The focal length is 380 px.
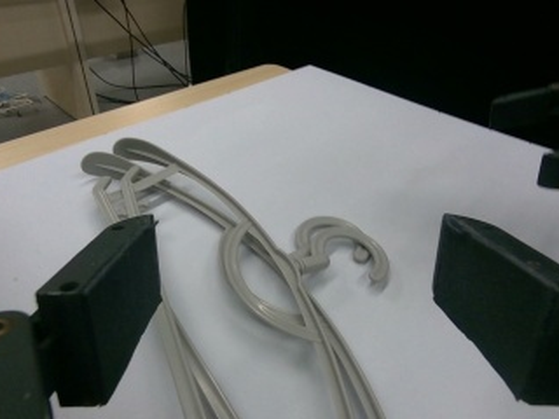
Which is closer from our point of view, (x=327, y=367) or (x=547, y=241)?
(x=327, y=367)

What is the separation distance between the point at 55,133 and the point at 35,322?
0.495 metres

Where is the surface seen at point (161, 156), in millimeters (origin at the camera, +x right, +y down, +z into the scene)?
(-119, -54, 378)

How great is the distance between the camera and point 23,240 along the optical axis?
1.007ft

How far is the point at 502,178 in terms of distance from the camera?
449 millimetres

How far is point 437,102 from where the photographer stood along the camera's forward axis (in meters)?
0.962

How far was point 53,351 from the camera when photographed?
6.4 centimetres

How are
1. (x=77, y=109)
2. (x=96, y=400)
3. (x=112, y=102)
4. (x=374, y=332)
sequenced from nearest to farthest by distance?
(x=96, y=400) < (x=374, y=332) < (x=77, y=109) < (x=112, y=102)

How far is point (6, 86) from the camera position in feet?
6.619

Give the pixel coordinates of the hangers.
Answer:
(264, 280)

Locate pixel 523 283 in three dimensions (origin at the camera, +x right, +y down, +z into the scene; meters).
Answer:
(0.046, 0.014, 0.072)

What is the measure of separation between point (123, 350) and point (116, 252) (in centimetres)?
2.0

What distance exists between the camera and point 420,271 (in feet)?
1.060

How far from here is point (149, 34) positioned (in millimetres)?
1659

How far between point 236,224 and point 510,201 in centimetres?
29.9

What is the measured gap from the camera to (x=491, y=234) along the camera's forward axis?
87 millimetres

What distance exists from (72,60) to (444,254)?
180.5 cm

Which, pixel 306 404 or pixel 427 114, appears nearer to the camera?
pixel 306 404
